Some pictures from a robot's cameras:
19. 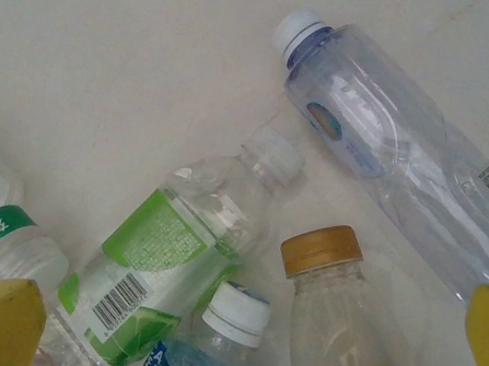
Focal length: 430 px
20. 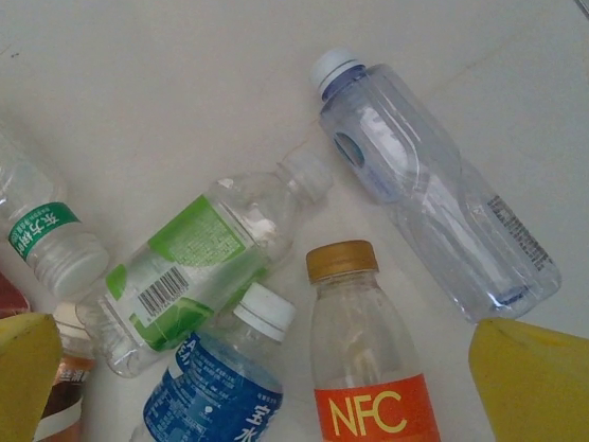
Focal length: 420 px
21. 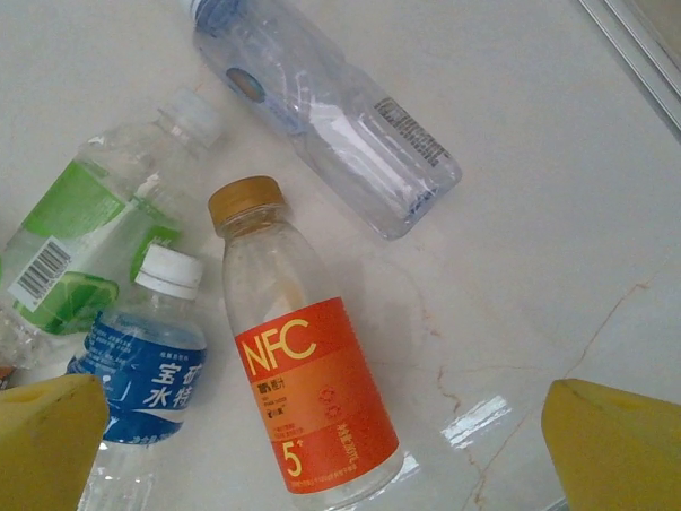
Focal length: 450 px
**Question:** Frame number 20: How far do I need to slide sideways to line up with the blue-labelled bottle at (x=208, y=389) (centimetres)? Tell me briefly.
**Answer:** That's 2.6 cm left.

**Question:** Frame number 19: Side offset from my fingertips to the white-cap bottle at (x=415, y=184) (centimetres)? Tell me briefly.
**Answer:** About 7.6 cm right, I think.

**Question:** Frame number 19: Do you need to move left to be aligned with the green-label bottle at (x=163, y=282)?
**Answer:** yep

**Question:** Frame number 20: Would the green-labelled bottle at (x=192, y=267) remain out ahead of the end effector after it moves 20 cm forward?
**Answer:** nope

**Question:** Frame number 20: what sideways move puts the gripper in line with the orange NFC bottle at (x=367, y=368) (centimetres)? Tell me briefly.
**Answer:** That's 5.1 cm right.

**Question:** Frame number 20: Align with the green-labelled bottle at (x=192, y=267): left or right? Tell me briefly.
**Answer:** Left.

